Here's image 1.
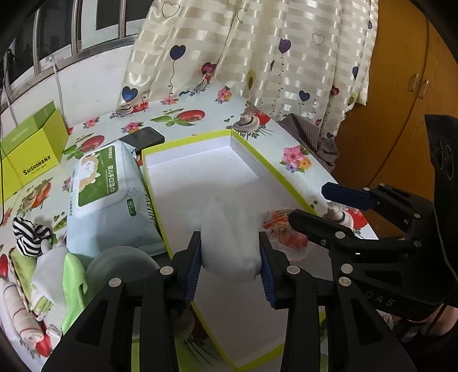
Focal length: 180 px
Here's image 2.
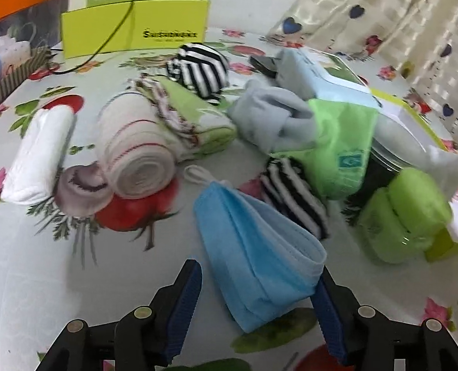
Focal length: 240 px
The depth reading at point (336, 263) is 14.3 cm.
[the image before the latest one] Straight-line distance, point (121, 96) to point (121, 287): 49.8 cm.
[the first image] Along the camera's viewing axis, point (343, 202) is 15.0 cm out.
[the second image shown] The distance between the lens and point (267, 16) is 48.5 cm.
